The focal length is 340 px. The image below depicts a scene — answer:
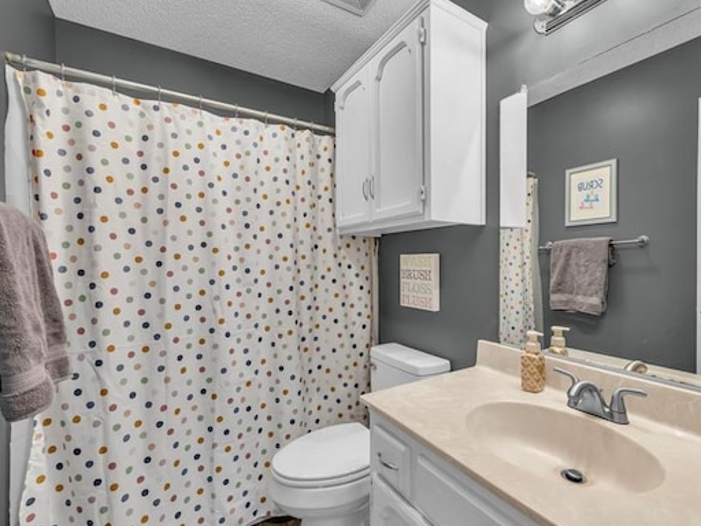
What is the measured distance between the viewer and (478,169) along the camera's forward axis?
128cm

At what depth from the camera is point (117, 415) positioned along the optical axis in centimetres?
147

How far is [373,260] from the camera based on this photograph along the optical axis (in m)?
2.04

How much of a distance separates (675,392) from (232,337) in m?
1.64

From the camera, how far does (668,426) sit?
763 millimetres

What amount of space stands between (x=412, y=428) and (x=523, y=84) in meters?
1.16

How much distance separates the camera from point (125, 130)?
150 cm

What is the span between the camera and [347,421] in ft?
6.48

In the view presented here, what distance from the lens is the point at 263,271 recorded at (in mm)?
1777

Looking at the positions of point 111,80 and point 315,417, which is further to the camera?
point 315,417

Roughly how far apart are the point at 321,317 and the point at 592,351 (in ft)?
4.28

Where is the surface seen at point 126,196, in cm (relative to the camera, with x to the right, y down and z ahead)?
(-92, -28, 151)

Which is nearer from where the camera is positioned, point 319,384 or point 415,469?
point 415,469

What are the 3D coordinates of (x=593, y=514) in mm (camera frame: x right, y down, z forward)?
(389, 400, 509)

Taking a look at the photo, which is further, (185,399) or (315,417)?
(315,417)

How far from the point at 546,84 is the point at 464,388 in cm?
102

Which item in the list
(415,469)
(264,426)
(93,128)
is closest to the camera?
(415,469)

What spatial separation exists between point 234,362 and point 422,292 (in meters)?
0.97

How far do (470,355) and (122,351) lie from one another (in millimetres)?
1433

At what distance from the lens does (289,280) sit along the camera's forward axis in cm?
184

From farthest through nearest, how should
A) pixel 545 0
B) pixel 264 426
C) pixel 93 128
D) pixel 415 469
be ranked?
1. pixel 264 426
2. pixel 93 128
3. pixel 545 0
4. pixel 415 469

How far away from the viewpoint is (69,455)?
141 cm

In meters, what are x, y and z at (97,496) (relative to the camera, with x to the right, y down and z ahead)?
(-0.99, 0.93, 1.44)
